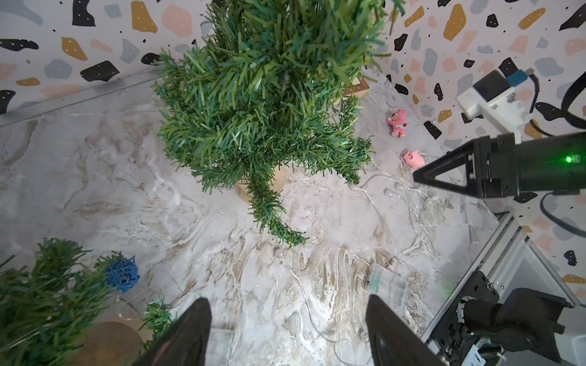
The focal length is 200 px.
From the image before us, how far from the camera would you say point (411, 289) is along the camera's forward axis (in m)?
0.426

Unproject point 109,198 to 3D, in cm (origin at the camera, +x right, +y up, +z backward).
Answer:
(-30.0, -1.2, -34.2)

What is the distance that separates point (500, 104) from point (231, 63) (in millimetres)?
310

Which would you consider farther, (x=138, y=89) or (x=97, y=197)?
(x=138, y=89)

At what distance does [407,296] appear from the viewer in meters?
0.419

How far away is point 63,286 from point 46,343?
0.123ft

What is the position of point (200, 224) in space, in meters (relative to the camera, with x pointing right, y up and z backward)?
(-0.157, -0.057, -0.364)

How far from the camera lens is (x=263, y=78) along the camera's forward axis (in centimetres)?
15.5

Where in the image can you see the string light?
(388, 192)

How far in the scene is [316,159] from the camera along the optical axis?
0.231 m

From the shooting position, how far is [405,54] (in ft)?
1.864

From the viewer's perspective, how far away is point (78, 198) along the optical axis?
0.332 metres

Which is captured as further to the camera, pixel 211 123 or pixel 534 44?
pixel 534 44

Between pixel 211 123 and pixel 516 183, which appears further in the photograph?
pixel 516 183

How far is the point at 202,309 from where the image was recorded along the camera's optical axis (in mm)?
81

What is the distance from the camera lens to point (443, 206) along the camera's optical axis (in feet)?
1.675

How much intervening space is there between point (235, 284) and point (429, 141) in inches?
23.30

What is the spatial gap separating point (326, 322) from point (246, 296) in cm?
14.9
